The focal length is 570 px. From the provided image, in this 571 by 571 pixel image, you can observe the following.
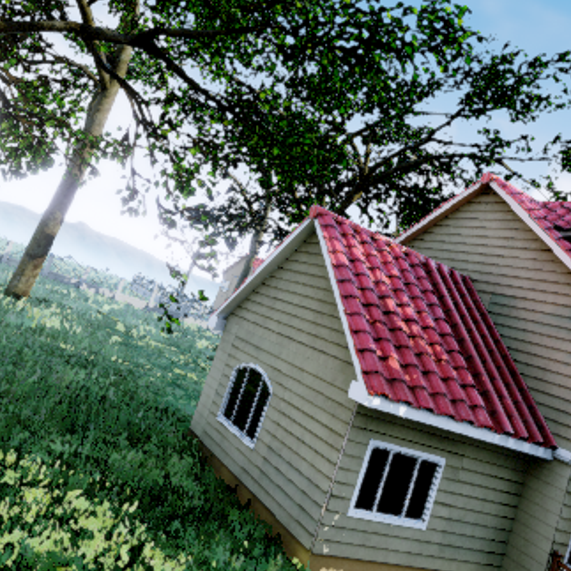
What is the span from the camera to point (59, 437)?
452 inches

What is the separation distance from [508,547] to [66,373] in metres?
11.5

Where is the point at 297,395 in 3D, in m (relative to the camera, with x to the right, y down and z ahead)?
(0.21, 2.20, 12.09)

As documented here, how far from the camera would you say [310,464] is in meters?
11.1

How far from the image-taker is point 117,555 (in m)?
8.46

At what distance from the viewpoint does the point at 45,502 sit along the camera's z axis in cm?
880

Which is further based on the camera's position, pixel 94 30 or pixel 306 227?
pixel 306 227

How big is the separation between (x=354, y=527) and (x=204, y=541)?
9.25 feet

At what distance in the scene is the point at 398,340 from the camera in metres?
11.5

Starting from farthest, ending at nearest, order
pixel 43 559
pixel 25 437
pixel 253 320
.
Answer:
pixel 253 320, pixel 25 437, pixel 43 559

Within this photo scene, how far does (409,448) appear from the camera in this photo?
37.1ft

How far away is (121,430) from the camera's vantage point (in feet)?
42.3

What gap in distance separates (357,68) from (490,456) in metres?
8.36

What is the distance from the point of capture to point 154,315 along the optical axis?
46.9 meters

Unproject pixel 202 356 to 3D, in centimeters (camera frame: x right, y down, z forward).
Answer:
(-511, 409, 3438)

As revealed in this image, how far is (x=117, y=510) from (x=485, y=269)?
1083 centimetres

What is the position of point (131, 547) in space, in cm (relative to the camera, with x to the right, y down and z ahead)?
(-229, 377, 862)

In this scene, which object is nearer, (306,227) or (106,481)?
(106,481)

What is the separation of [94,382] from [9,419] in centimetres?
507

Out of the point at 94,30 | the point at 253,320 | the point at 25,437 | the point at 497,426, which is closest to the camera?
the point at 94,30

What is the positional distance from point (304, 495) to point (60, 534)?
452 centimetres

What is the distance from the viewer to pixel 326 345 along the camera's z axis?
11.8m
